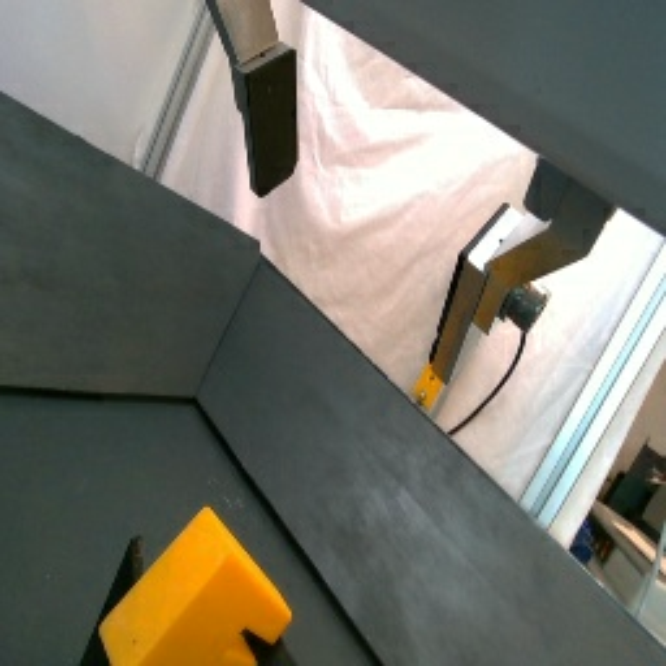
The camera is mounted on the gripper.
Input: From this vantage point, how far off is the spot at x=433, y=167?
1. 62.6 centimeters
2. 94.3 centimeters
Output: 1
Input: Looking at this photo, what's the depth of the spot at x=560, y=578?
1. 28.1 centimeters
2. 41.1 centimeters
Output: 2
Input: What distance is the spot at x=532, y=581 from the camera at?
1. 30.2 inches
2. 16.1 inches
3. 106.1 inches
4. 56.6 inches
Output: 2
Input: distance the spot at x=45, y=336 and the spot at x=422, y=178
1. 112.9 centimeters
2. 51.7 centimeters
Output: 2
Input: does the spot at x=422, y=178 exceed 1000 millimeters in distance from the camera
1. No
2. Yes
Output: 1
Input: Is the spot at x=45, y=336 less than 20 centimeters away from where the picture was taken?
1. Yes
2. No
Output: 2
